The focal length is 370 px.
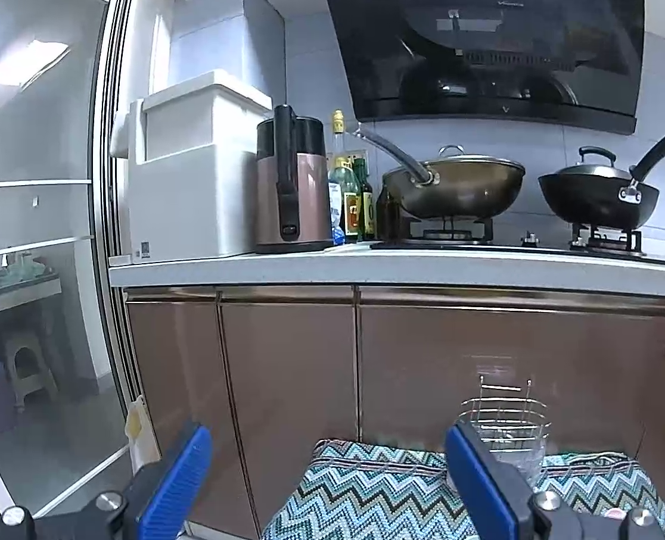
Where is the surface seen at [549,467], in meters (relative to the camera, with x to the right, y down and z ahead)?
(0.364, 0.311, 0.462)

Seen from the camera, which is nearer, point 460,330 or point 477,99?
point 460,330

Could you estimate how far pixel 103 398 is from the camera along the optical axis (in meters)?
0.88

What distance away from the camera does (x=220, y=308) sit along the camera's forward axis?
0.65m

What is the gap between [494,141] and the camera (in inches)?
38.69

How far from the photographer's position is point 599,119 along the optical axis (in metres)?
0.82

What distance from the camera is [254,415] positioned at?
0.66m

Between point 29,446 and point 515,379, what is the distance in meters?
1.10

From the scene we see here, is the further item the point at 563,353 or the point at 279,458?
the point at 279,458

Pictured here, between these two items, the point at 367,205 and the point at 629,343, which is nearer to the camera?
the point at 629,343

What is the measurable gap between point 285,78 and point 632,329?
120.0cm

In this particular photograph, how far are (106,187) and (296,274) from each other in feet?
2.23

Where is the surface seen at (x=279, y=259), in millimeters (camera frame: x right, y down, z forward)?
(-86, -18, 594)

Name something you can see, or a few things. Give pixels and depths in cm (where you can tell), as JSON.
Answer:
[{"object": "wire utensil holder", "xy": [504, 426]}, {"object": "glass sliding door", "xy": [6, 283]}, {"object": "zigzag cloth", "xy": [370, 498], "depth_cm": 45.0}]

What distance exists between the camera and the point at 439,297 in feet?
1.75

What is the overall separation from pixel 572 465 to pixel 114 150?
1107 mm

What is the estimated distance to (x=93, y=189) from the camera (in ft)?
2.80

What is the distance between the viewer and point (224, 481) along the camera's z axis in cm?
71.6
